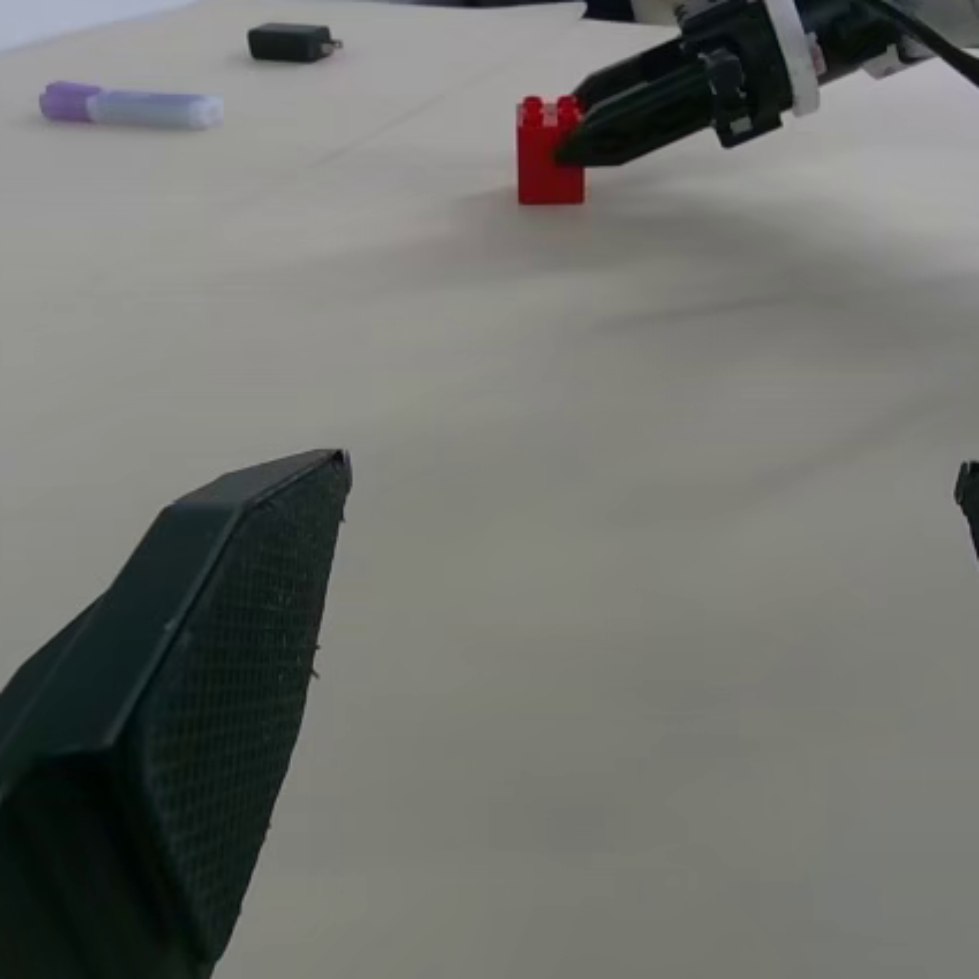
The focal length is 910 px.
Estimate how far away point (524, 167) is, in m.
0.421
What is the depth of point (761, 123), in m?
0.392
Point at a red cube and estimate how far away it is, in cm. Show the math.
Position in the image: (549, 148)
Endpoints: (550, 102), (550, 203)
Size in pixels = 203 − 102 = 101 px
Real size ≈ 4.6 cm
Depth = focal length × real size ÷ size in pixels = 910 × 4.6 ÷ 101 = 41.4 cm
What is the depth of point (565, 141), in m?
0.407
